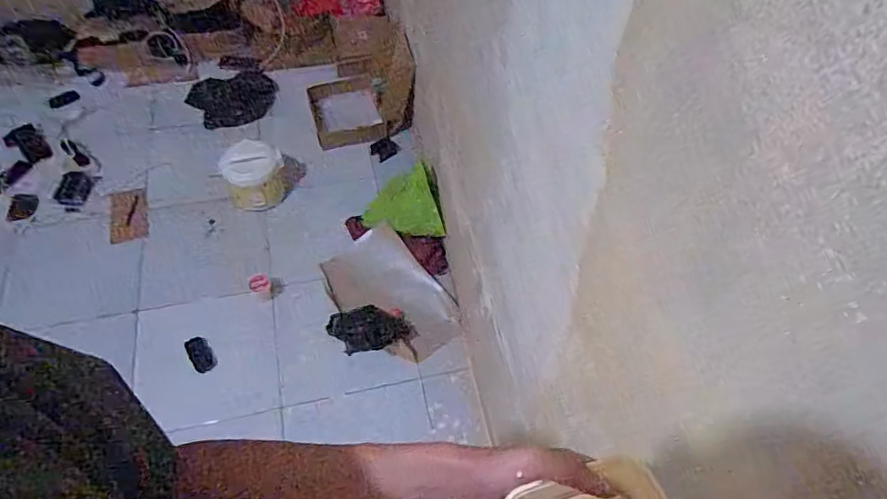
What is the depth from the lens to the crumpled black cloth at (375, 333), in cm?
169.7
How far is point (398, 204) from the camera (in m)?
1.72
